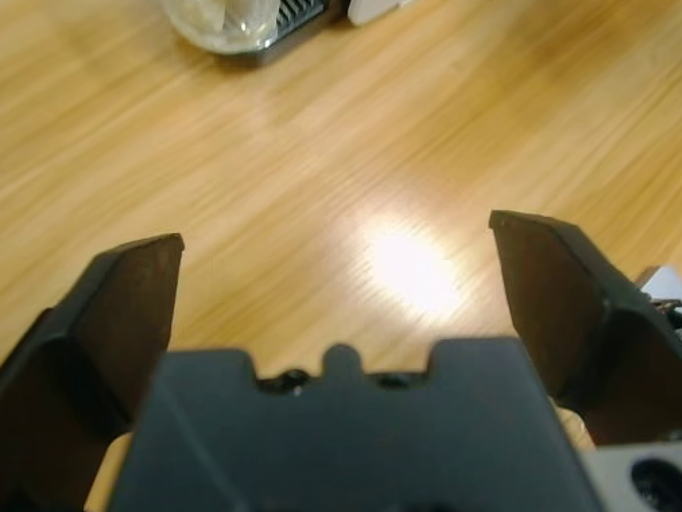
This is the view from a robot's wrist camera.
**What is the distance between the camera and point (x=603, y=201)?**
Around 12.3 in

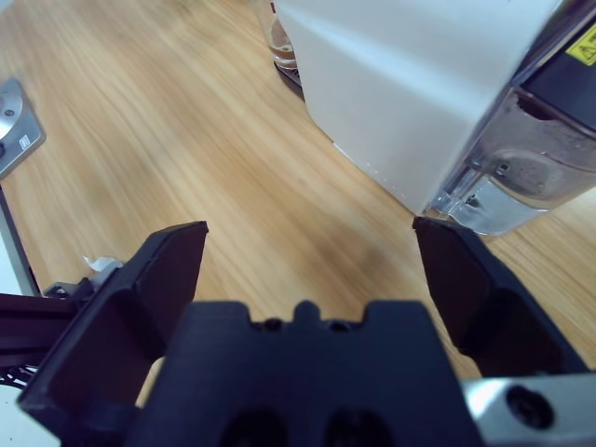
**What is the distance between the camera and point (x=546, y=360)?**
Around 2.4 in

